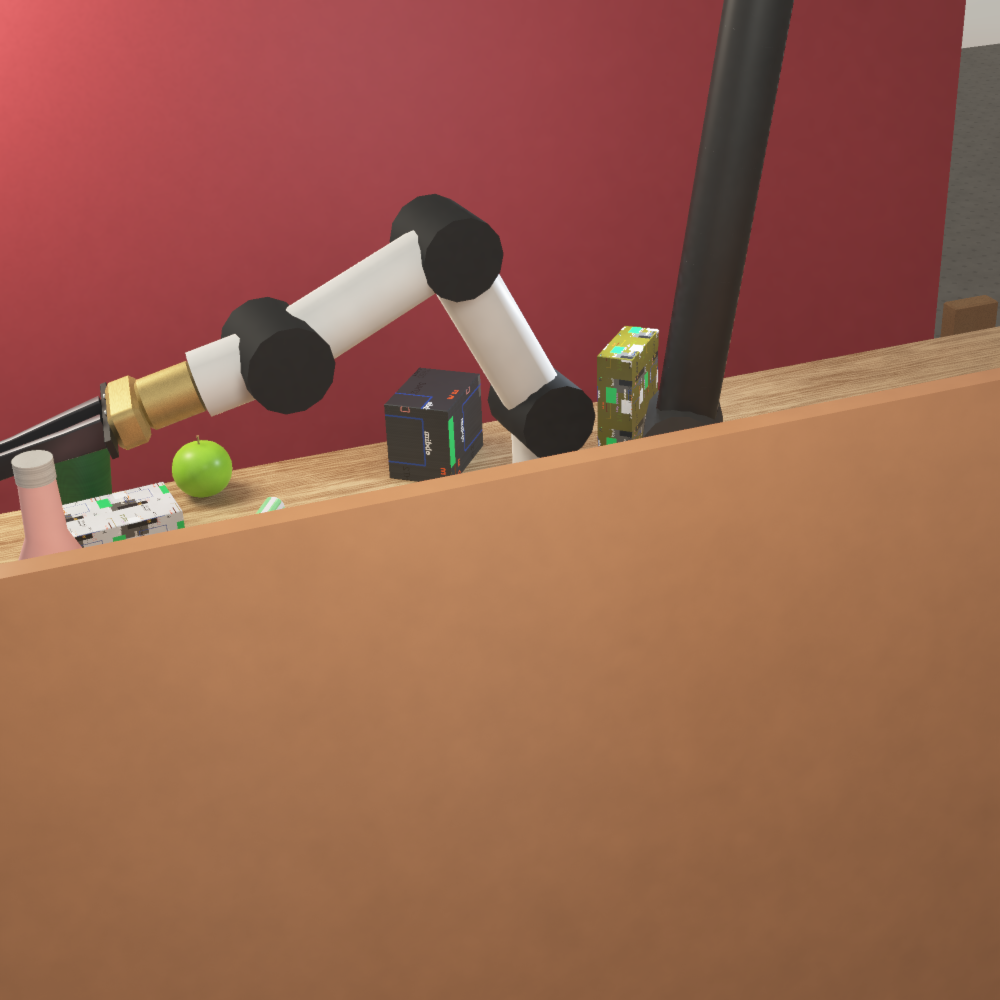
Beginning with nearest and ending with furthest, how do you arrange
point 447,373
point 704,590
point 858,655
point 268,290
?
point 704,590 → point 858,655 → point 447,373 → point 268,290

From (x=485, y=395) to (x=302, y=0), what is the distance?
619mm

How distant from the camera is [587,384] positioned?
238.5 cm

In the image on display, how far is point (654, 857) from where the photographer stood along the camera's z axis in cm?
136.0

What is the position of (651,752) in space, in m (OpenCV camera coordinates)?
(0.123, 0.206, 1.307)

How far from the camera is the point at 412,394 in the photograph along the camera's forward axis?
178.8cm

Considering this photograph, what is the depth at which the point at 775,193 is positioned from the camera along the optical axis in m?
2.355

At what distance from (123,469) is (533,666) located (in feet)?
3.661

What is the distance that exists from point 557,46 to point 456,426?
25.57 inches

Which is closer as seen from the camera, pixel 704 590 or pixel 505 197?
pixel 704 590

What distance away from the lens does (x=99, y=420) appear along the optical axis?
1319 millimetres

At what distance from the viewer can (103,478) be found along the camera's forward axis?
1693 mm

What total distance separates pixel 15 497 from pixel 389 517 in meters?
1.176

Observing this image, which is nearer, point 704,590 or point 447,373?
point 704,590

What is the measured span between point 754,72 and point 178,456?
0.793m

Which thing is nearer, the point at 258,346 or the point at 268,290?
the point at 258,346

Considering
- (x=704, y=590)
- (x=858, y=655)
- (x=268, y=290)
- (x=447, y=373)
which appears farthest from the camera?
(x=268, y=290)

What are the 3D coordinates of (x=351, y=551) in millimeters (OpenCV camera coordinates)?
(-104, 36, 1127)

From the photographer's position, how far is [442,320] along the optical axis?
2258mm

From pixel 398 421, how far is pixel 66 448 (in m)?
0.512

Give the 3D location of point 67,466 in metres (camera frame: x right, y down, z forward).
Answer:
(-0.449, -0.035, 1.665)

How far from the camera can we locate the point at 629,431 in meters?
1.667

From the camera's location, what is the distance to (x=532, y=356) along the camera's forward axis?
1.490 metres
